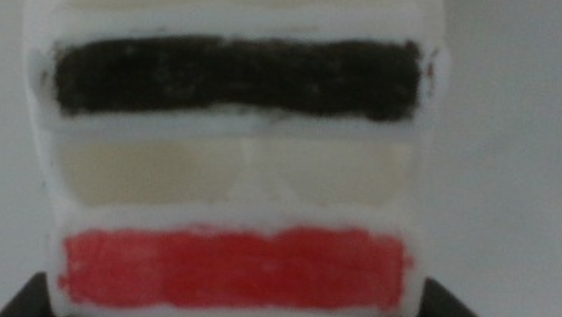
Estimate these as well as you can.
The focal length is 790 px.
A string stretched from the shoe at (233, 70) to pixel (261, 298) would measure 2.5 centimetres.
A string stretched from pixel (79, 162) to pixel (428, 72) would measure 7.5 centimetres.
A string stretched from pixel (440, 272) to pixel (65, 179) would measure 10.0 centimetres.
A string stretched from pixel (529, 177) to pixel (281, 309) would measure 8.7 centimetres.
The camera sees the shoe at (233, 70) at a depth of 8.5 centimetres.
